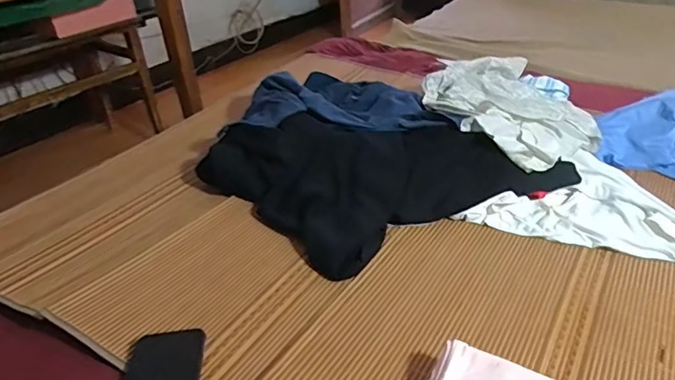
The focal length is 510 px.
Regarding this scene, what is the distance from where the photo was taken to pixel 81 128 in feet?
7.29

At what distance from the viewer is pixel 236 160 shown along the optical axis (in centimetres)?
89.5

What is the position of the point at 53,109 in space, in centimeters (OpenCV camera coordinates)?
(-108.8, -31.3, 206.8)

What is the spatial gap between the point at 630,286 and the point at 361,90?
2.255ft

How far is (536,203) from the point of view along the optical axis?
2.702 ft

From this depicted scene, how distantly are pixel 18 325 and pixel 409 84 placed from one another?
96.3 centimetres

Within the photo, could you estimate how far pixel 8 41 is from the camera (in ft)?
5.00

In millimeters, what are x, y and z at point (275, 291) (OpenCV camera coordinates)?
(-82, 137, 697)

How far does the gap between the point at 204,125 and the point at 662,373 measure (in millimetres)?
965

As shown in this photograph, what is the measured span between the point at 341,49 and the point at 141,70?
0.82 meters

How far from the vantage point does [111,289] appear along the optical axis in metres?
0.71

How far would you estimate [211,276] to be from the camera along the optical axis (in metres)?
0.72

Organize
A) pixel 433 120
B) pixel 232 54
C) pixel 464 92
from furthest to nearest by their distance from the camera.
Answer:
pixel 232 54 → pixel 464 92 → pixel 433 120

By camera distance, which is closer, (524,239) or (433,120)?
(524,239)

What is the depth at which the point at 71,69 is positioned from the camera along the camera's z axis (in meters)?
2.08

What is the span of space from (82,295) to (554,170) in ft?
2.43

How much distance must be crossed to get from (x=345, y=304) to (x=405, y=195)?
0.763 feet

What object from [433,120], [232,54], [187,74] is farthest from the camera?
[232,54]

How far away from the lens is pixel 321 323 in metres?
0.65

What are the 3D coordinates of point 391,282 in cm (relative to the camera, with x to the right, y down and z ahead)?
(7.6, 12.8, 69.8)

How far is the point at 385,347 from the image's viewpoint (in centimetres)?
61.3

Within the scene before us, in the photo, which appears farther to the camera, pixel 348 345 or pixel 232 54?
pixel 232 54
